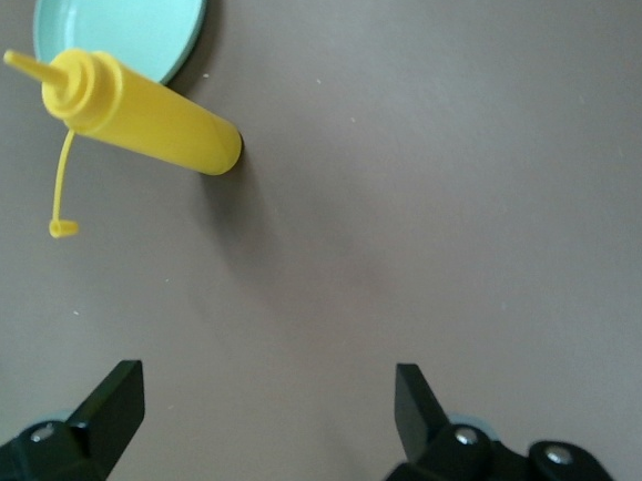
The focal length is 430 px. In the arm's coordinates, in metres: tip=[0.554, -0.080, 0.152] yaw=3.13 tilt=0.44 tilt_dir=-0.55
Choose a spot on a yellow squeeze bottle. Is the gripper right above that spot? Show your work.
Yellow squeeze bottle: at (111, 104)
Spot straight below the gripper: (365, 319)
Gap right in the image ~ -0.100 m
Gap up in the image ~ 0.127 m
Image right, in the arm's axes = (cos(yaw), sin(yaw)) = (cos(3.13), sin(3.13)) = (-1.000, 0.012)
Image up, in the arm's axes = (-sin(yaw), cos(yaw)) = (-0.012, -1.000)
Move = gap right * image right + gap up * image up = -0.100 * (-1.000, 0.012) + 0.127 * (-0.012, -1.000) = (0.098, -0.128) m
Target = tip + move = (0.554, -0.080) + (0.098, -0.128) = (0.652, -0.208) m
Distance to move = sqrt(0.098**2 + (-0.128)**2) = 0.161 m
Lined up (within 0.02 m)? 0.161 >= 0.02, so no
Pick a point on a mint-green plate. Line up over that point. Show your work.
Mint-green plate: at (128, 3)
Spot straight below the gripper: (365, 319)
Gap right in the image ~ -0.218 m
Gap up in the image ~ 0.289 m
Image right, in the arm's axes = (cos(yaw), sin(yaw)) = (cos(3.13), sin(3.13)) = (-1.000, 0.012)
Image up, in the arm's axes = (-sin(yaw), cos(yaw)) = (-0.012, -1.000)
Move = gap right * image right + gap up * image up = -0.218 * (-1.000, 0.012) + 0.289 * (-0.012, -1.000) = (0.215, -0.292) m
Target = tip + move = (0.554, -0.080) + (0.215, -0.292) = (0.769, -0.372) m
Distance to move = sqrt(0.215**2 + (-0.292)**2) = 0.363 m
Lined up before the move (within 0.02 m)? 0.363 >= 0.02, so no
